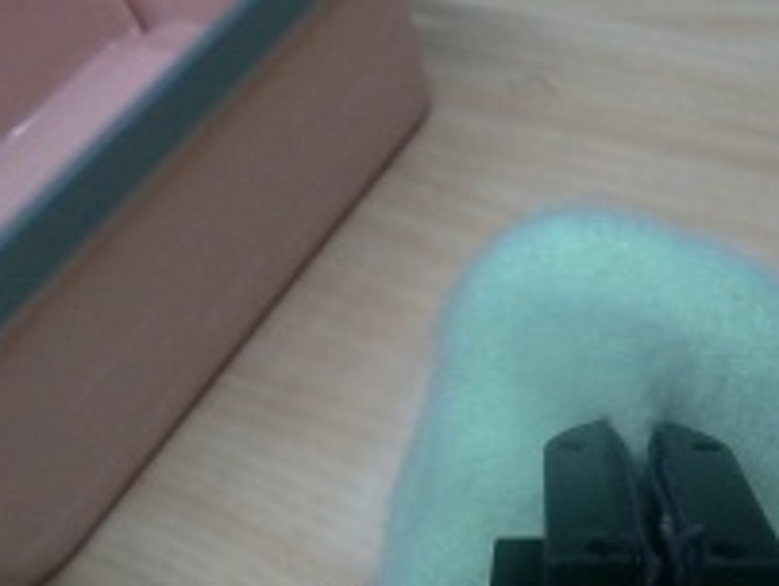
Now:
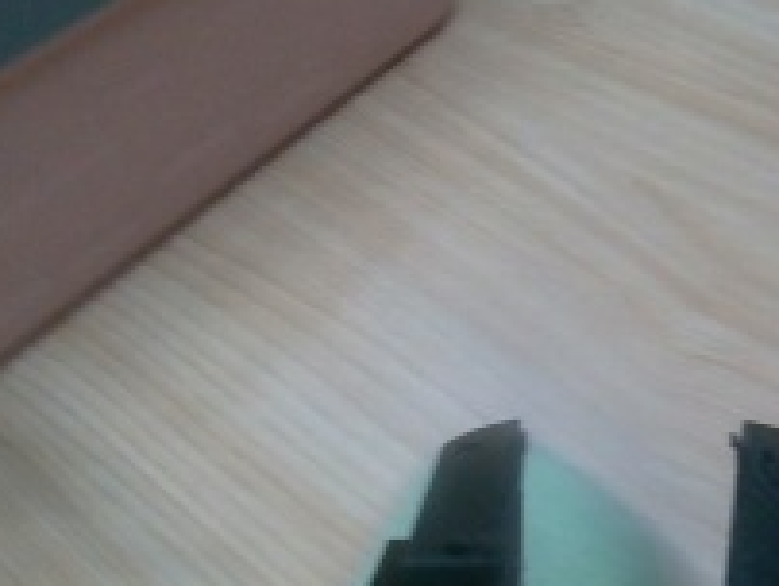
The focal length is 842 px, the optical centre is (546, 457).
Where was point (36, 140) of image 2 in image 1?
[95, 320]
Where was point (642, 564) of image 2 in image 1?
out of view
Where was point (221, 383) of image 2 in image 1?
[308, 510]
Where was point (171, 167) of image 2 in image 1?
[211, 313]
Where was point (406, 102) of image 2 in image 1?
[409, 199]
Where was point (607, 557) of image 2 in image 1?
out of view
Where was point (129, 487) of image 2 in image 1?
out of view
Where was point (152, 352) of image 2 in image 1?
[232, 494]
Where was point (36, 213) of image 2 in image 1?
[102, 387]
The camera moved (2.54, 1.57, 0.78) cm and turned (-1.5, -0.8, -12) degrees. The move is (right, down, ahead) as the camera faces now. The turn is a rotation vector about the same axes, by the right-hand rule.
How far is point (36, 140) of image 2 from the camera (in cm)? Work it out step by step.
Match in image 1: (95, 320)
Lens distortion: small
Corrected for the turn = (95, 320) rotated by (1.5, 0.8, 12) degrees = (148, 209)
Shift in x = 148 - 36 = 112 px
Pixels from centre = 148 - 546 = -398 px
Depth = (focal length * move right - pixels from centre * move ahead) / shift = (842 * 2.54 - (-398) * 0.78) / 112 = (2138.68 - (-310.44)) / 112 = 2449.12 / 112 = 21.9 cm
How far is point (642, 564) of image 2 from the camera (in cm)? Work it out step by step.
Match in image 1: out of view, so can't triangulate
Depth by eye ~ 17.7 cm
